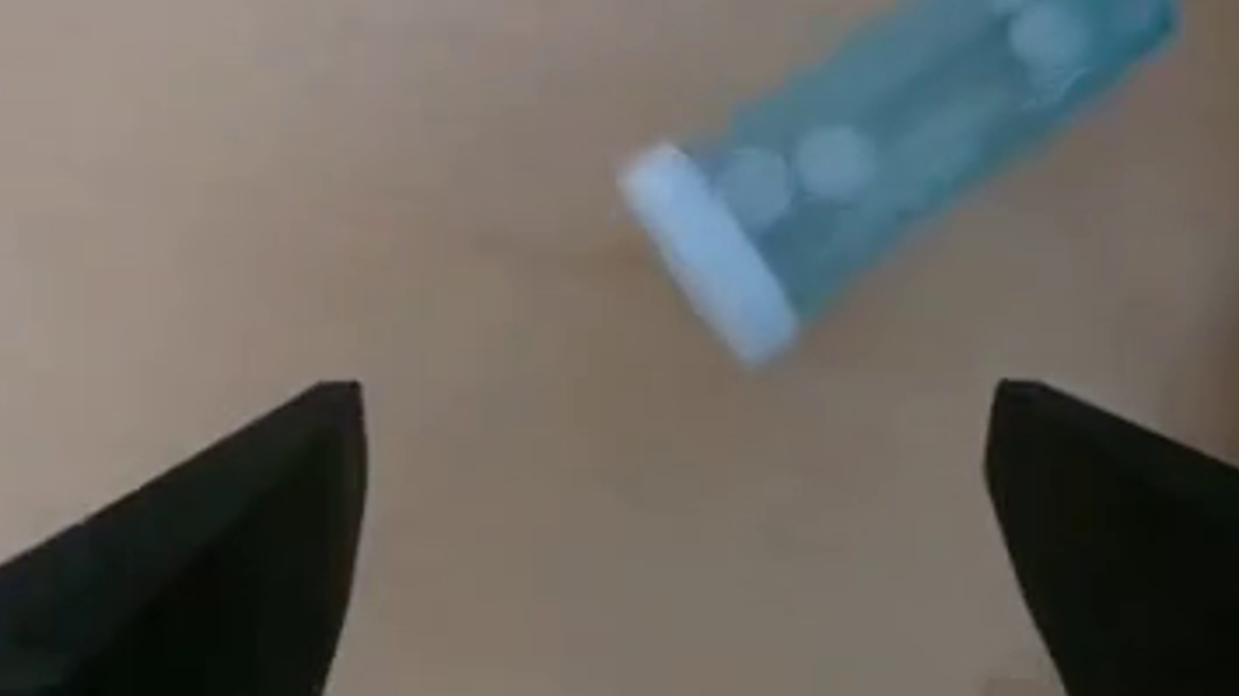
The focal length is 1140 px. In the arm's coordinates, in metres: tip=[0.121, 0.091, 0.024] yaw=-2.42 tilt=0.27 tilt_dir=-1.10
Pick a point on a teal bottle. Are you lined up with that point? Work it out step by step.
Teal bottle: at (911, 113)
Spot straight below the gripper: (627, 343)
Gap right in the image ≈ 0.034 m
Gap up in the image ≈ 0.030 m
Image right, in the arm's axes = (cos(yaw), sin(yaw)) = (cos(-2.42), sin(-2.42)) = (-0.751, -0.661)
Image up, in the arm's axes = (-sin(yaw), cos(yaw)) = (0.661, -0.751)
Move = gap right × image right + gap up × image up = 0.034 × (-0.751, -0.661) + 0.030 × (0.661, -0.751) = (-0.006, -0.045) m
Target = tip + move = (0.121, 0.091) + (-0.006, -0.045) = (0.115, 0.046) m
Distance to move = √((-0.006)² + (-0.045)²) = 0.045 m
Lined up (within 0.02 m)? 0.045 ≥ 0.02, so no
